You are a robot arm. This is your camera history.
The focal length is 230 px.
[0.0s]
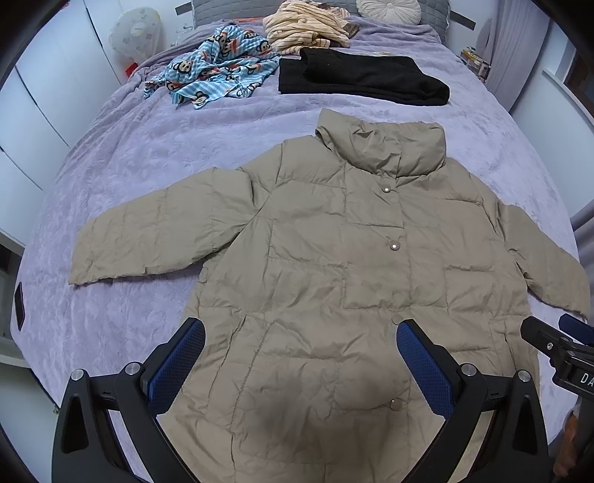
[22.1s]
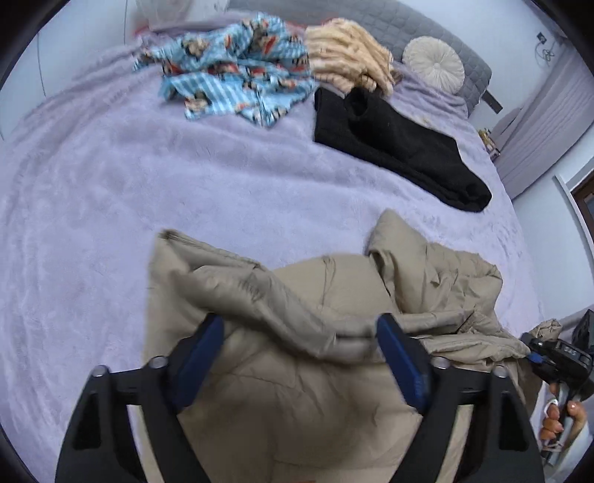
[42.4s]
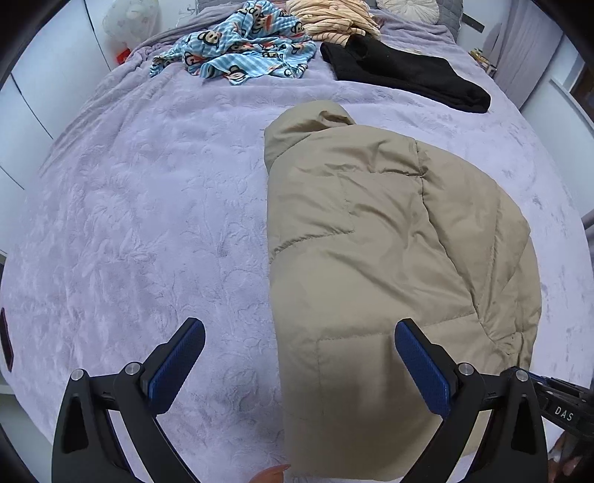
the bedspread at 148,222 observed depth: 27cm
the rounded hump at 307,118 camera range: 20cm
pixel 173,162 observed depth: 31cm
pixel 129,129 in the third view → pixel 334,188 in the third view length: 51cm
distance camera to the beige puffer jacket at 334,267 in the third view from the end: 29cm
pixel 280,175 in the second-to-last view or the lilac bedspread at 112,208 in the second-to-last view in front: the lilac bedspread at 112,208 in the second-to-last view
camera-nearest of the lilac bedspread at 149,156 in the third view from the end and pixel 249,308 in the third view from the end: pixel 249,308 in the third view from the end
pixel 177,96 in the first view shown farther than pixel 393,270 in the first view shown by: 18cm
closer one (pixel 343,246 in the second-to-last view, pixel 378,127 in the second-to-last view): pixel 343,246 in the second-to-last view
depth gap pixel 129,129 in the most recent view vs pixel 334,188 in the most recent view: 19cm
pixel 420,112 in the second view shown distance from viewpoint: 65cm
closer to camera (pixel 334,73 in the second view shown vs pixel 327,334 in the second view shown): pixel 327,334 in the second view shown
